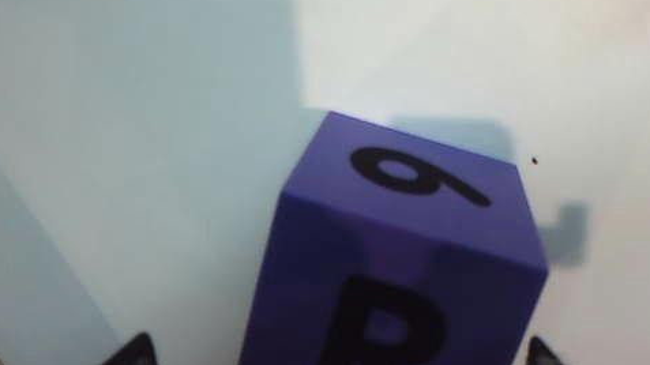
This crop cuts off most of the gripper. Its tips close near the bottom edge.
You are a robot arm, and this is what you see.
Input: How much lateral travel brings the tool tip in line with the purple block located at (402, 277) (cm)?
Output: Around 1.0 cm to the right.
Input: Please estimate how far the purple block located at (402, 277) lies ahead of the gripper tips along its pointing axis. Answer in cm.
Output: Still 2.0 cm.
